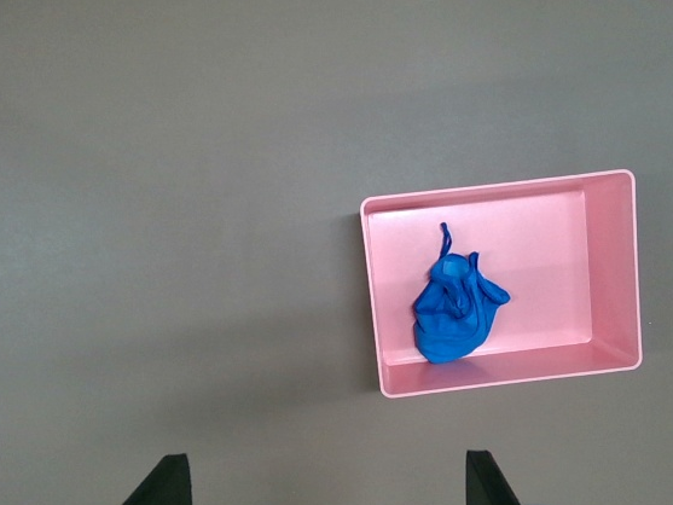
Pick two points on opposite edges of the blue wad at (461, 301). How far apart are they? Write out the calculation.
Physical span ≈ 15.5 cm
Endpoints: (440, 363), (478, 255)
Span in the image = √((478 − 440)² + (363 − 255)²) = 114 px
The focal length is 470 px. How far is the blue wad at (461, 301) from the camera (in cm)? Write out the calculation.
Depth = focal length × physical span ÷ span in the image = 470 × 15.5 ÷ 114 = 63.9 cm
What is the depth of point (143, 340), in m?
0.656
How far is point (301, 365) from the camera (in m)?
0.663
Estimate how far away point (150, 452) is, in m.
0.678
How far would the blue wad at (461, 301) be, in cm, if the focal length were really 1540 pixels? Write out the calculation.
Depth = focal length × physical span ÷ span in the image = 1540 × 15.5 ÷ 114 = 209.4 cm
